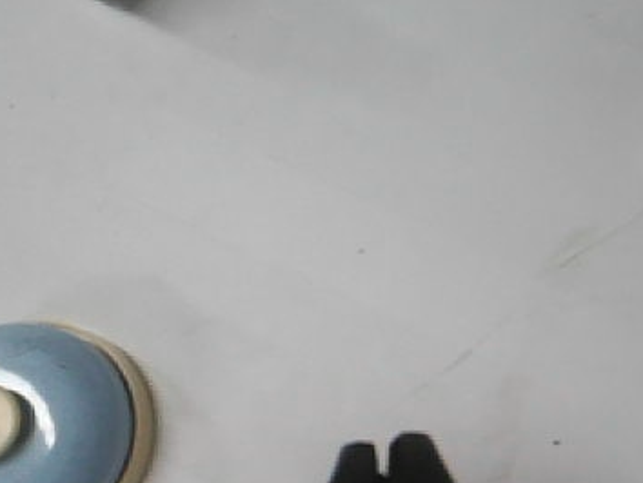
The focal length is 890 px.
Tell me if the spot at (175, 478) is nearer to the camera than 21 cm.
No.

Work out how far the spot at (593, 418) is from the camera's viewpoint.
The camera is 25.5 cm from the spot at (593, 418).

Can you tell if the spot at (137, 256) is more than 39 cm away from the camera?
No.

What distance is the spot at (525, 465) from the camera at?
Estimated at 25.2 cm.

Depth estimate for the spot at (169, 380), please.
Somewhere near 26.8 cm.

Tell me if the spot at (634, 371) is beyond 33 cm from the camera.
No.

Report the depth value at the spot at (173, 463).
Close to 26.1 cm.

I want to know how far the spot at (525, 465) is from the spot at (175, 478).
Straight line: 10.1 cm.

